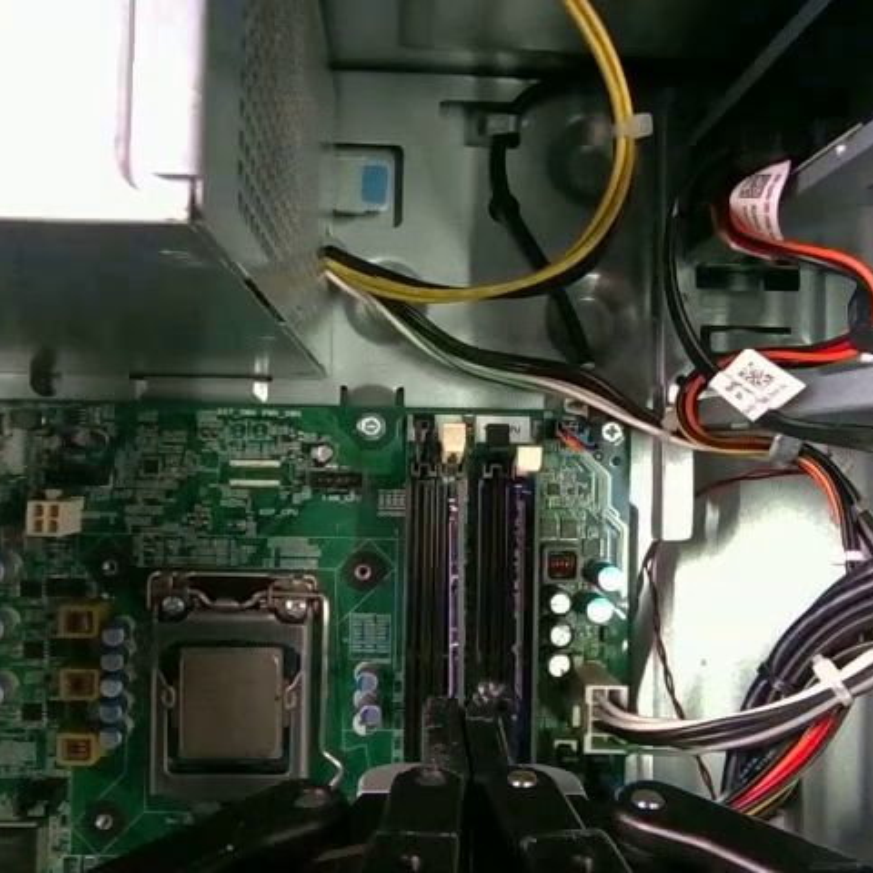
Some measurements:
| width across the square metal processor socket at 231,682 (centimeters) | 3 |
